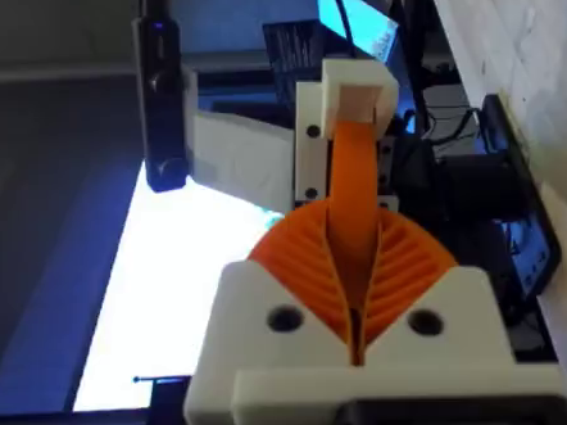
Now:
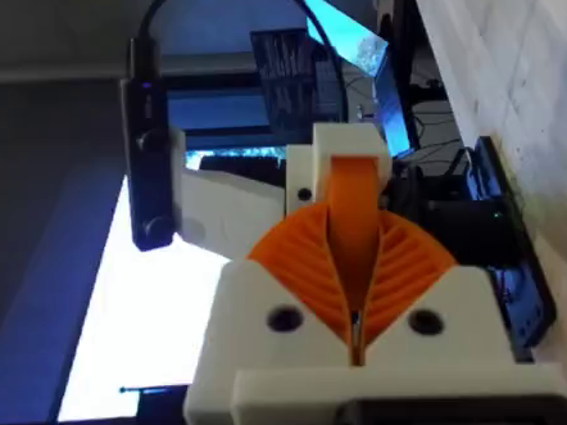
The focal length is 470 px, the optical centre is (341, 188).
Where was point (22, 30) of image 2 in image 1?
[42, 28]
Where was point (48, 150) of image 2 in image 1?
[66, 146]
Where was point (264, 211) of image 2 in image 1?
[275, 151]
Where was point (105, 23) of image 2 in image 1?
[122, 21]
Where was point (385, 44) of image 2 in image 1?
[395, 25]
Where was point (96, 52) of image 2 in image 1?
[113, 49]
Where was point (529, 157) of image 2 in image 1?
[534, 104]
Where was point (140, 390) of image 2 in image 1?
[153, 380]
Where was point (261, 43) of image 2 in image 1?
[273, 35]
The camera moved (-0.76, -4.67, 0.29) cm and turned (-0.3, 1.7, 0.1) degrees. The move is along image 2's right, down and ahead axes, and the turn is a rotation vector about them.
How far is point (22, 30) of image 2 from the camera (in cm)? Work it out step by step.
In image 1: (42, 28)
Lens distortion: small
Without the rotation = (42, 28) rotated by (0.3, -1.7, -0.1) degrees = (21, 23)
Disparity in y = 23 - 30 = -7 px, too small to triangulate
Depth by eye: about 318.3 cm
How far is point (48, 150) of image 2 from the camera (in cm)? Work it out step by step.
In image 1: (66, 146)
Lens distortion: small
Without the rotation = (66, 146) rotated by (0.3, -1.7, -0.1) degrees = (47, 143)
Disparity in y = 143 - 150 = -7 px, too small to triangulate
Depth by eye: about 322.5 cm
